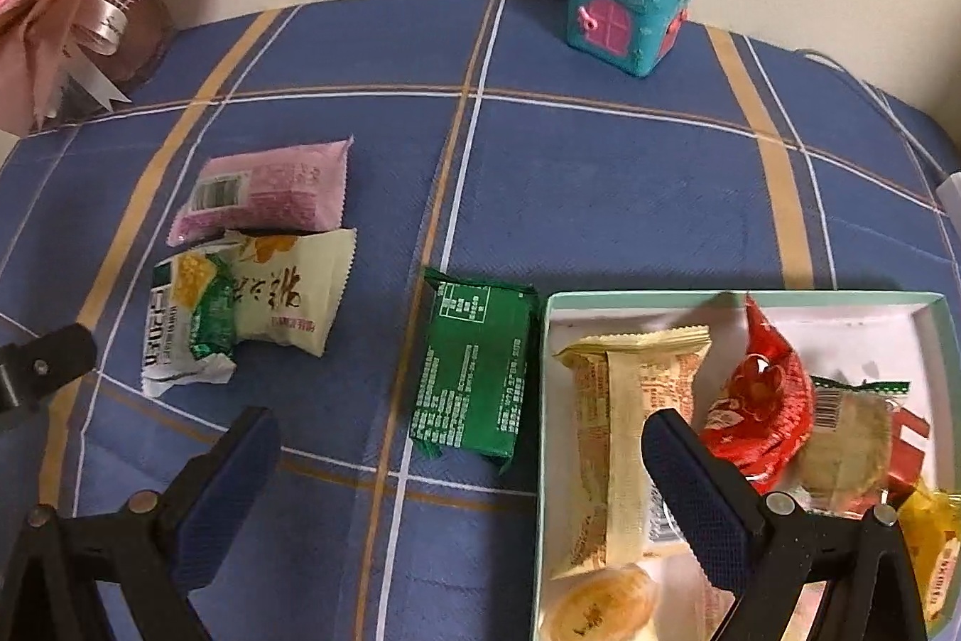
If the robot picked up the white-and-green packet at column 183, row 335, it would carry it to the shallow mint-rimmed tray at column 734, row 298 by moving it to the right in the frame.
The direction the red pouch must move sideways to be horizontally centred in the image is left.
For the cream packet at column 290, row 306 to be centred across the width of the image, it must move to the right.
the depth move for the round pastry cup to reach the shallow mint-rimmed tray at column 734, row 298, relative to the camera, is farther
